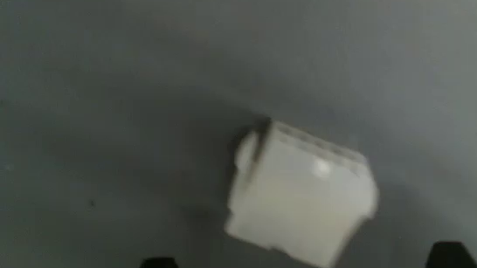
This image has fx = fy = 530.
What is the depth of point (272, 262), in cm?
13.4
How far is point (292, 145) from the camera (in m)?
0.111
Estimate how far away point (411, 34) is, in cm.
11.1
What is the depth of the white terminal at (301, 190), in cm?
12.0
